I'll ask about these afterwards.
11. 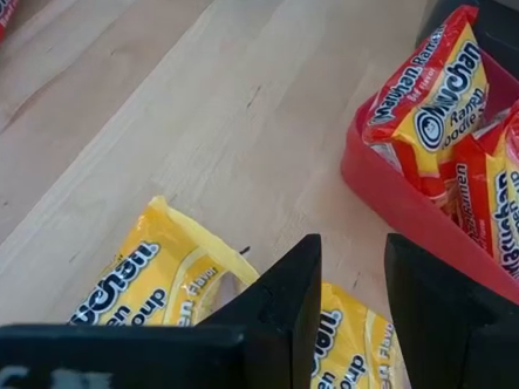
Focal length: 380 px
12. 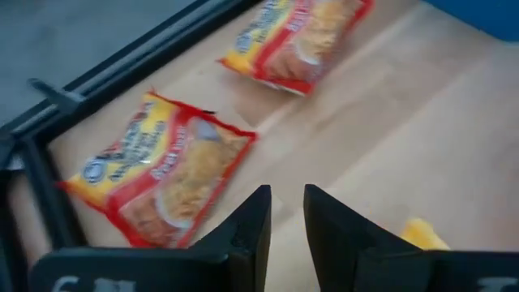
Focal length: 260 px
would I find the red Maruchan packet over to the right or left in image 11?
Right
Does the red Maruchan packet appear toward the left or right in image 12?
Left
